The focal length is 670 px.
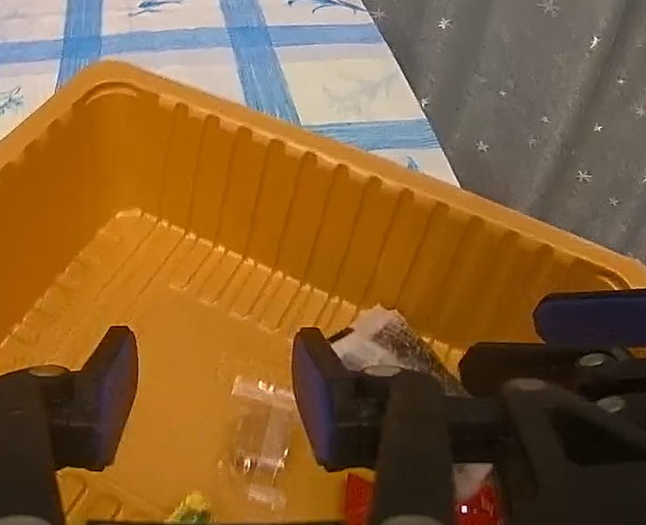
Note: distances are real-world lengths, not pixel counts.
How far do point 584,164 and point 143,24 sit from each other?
3.032 feet

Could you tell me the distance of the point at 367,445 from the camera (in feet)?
0.33

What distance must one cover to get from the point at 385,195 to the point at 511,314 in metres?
0.08

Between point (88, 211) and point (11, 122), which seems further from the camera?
point (11, 122)

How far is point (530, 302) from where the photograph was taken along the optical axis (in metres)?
0.27

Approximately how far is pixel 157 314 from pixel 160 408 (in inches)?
1.79

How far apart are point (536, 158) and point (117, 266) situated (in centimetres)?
82.5

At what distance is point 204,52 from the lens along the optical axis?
0.42 metres

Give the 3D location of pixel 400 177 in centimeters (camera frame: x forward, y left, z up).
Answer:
(26.9, -3.2, 3.4)

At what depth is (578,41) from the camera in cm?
82.6

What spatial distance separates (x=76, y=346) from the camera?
269mm

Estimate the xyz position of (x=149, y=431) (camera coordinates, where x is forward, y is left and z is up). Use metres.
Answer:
(0.251, 0.066, -0.067)

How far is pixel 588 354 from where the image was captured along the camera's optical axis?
16.1cm

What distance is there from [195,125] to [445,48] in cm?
64.7

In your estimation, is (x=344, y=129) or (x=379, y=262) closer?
(x=379, y=262)

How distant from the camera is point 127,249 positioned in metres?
0.30

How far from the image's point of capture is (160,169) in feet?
0.99

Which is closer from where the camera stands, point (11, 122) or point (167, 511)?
point (167, 511)

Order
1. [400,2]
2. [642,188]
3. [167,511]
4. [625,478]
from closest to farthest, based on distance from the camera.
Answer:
1. [625,478]
2. [167,511]
3. [400,2]
4. [642,188]

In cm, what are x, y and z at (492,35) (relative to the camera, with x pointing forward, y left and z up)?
(85.3, -23.6, 29.8)

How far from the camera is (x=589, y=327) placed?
7.79 inches

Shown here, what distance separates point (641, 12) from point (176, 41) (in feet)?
2.64

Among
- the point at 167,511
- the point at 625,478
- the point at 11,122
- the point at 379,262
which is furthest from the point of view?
the point at 11,122
